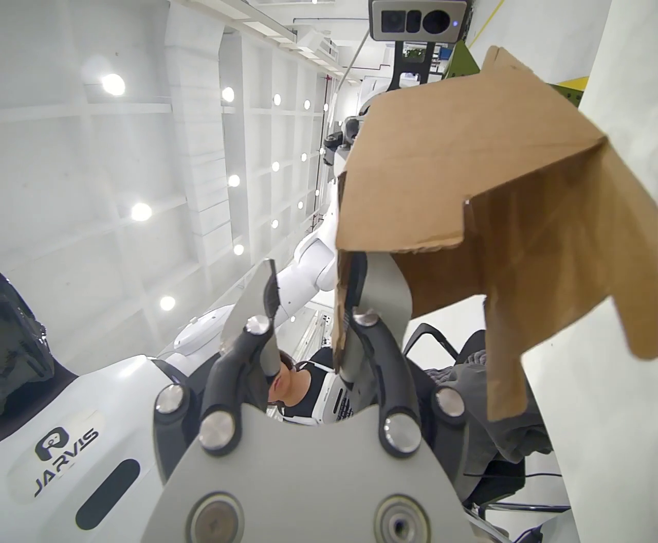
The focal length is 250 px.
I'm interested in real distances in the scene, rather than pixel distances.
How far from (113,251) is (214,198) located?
66.87 inches

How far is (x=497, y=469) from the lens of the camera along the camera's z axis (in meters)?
0.476

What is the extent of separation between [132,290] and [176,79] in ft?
10.468

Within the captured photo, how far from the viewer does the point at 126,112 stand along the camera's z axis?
10.258 feet

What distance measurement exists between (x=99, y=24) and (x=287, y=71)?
3228 mm

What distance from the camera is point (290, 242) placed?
6.371 m

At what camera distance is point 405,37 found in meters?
0.166

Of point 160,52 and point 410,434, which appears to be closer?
point 410,434

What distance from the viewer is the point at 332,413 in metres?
0.699

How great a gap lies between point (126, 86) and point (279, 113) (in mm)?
2704

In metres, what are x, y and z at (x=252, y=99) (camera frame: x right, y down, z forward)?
(-1.266, -2.877, 4.390)

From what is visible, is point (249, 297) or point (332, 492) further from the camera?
point (249, 297)

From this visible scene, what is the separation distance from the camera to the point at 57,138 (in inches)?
103.17

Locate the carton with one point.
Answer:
(478, 180)

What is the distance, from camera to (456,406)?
0.212 feet

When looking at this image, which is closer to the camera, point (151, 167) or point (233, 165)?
point (151, 167)

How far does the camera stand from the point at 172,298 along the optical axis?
166.07 inches

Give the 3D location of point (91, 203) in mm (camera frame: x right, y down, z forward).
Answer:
(-3018, -696, 3056)
